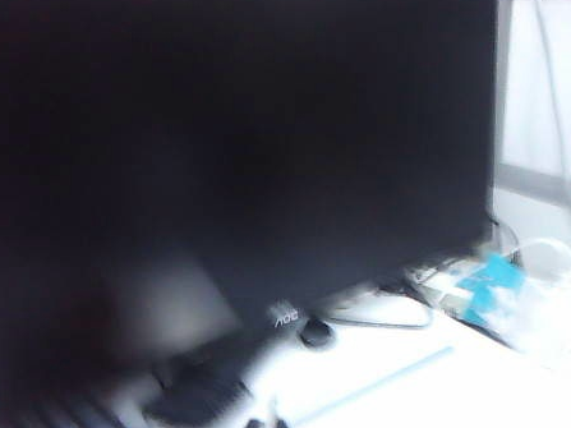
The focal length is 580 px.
The distance from the camera to the surface at <55, 322> is 42 cm.
Seen from the camera, the surface at <281, 17> lies at a depth of 43 cm.
Relative to the camera, the surface at <489, 91> sits at a depth of 57 cm.
The estimated depth of the surface at <180, 119> from the camera is 41 cm.
In this photo, of the surface at <429, 317> and the surface at <104, 272>, the more distant one is the surface at <429, 317>.
The distance from the camera to the surface at <157, 354> is 47 cm.
